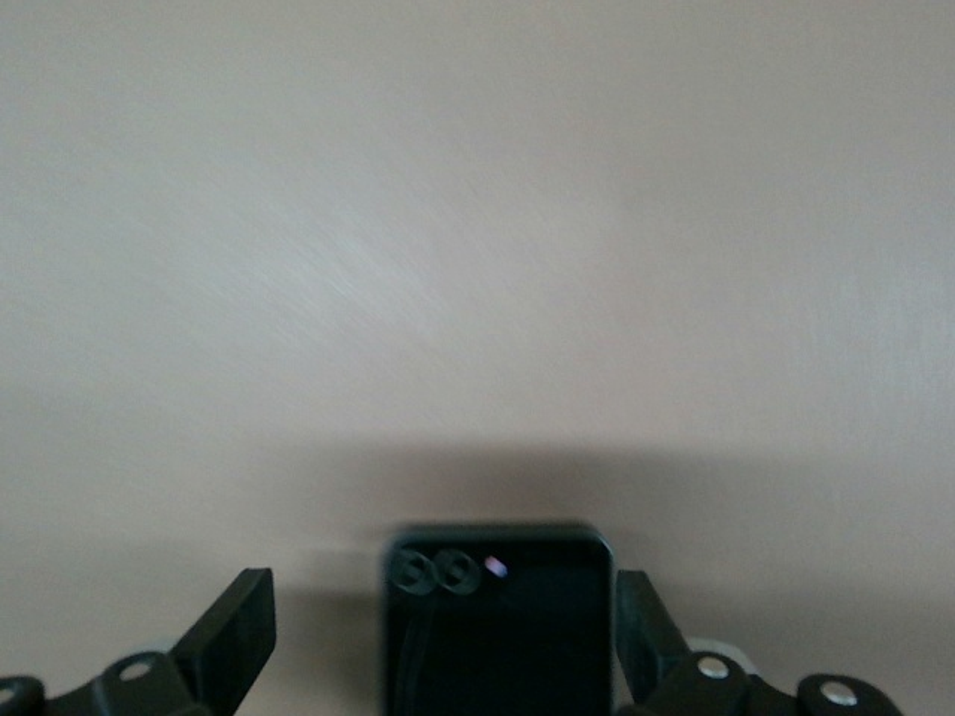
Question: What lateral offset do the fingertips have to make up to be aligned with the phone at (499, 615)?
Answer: right by 1.5 cm

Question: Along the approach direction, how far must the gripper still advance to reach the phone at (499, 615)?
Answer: 0.7 cm

